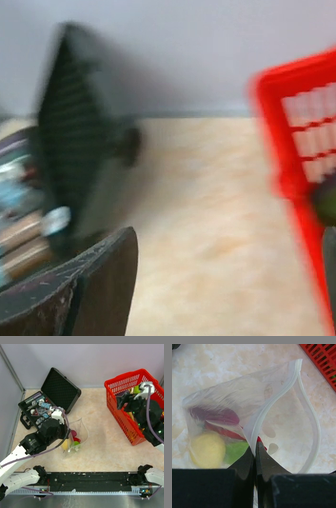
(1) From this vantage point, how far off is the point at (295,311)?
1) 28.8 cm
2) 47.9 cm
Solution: 2
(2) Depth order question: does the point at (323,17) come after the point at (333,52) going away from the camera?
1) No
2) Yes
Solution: 2
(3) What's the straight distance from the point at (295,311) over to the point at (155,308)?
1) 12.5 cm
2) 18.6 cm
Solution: 2
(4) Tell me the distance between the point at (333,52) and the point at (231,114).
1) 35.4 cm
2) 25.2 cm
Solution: 1
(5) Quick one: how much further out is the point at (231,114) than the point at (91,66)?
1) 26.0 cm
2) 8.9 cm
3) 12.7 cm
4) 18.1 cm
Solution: 3
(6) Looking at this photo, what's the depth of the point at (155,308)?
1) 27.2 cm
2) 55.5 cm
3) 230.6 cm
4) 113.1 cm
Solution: 2
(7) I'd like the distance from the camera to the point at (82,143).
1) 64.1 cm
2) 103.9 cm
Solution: 1
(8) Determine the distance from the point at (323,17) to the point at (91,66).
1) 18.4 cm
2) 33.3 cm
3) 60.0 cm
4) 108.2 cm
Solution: 2
